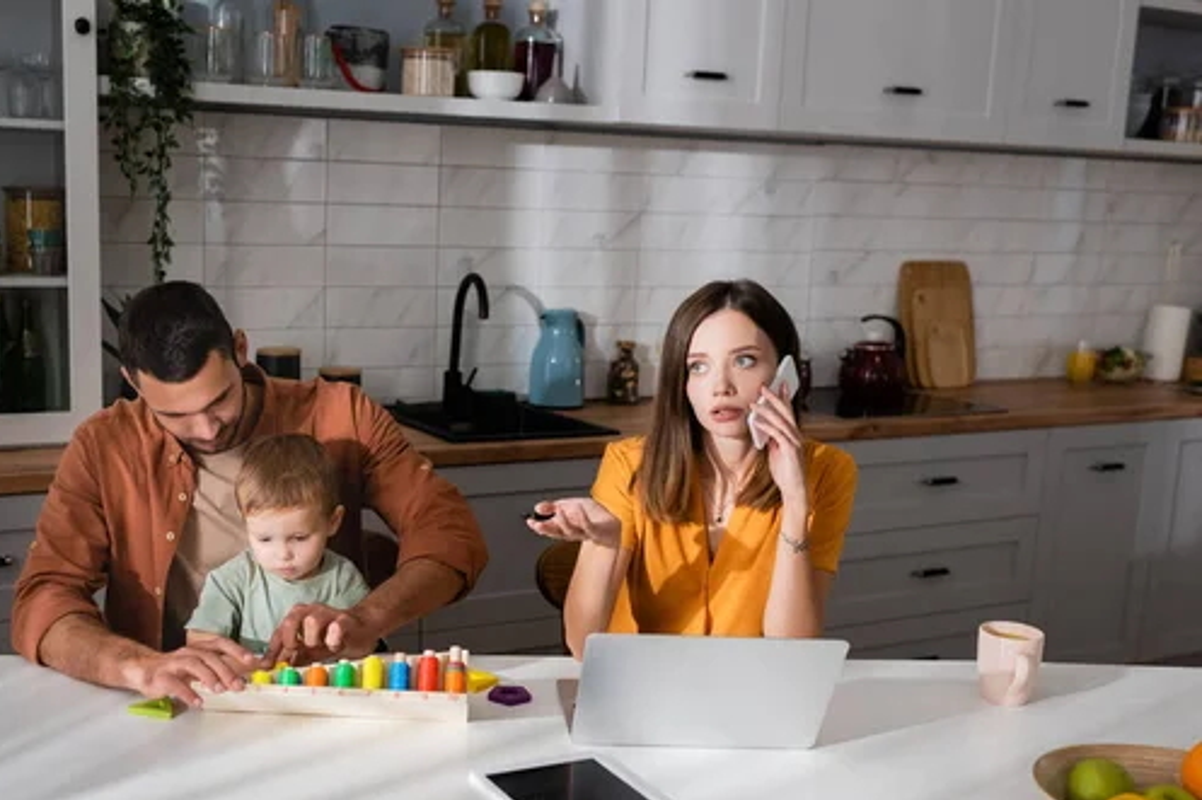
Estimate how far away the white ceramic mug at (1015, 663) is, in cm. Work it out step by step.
Edges: (1010, 621), (1010, 706)
True size: about 10.6 cm
Apparent size = 706 - 621 = 85 px
Focal length: about 1390 px
Distance = focal length * true size / apparent size = 1390 * 10.6 / 85 = 173.3 cm
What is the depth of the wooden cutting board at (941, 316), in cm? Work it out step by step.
Edges: (933, 260), (939, 388)
True size: about 39.9 cm
Apparent size = sqrt((939 - 933)^2 + (388 - 260)^2) = 128 px
Distance = focal length * true size / apparent size = 1390 * 39.9 / 128 = 433.3 cm
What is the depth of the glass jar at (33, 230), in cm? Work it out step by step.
Edges: (33, 186), (33, 274)
True size: about 17.9 cm
Apparent size = 274 - 186 = 88 px
Distance = focal length * true size / apparent size = 1390 * 17.9 / 88 = 282.7 cm
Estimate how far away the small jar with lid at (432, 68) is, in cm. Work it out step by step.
Edges: (400, 72), (457, 72)
True size: about 13.3 cm
Apparent size = 457 - 400 = 57 px
Distance = focal length * true size / apparent size = 1390 * 13.3 / 57 = 324.3 cm
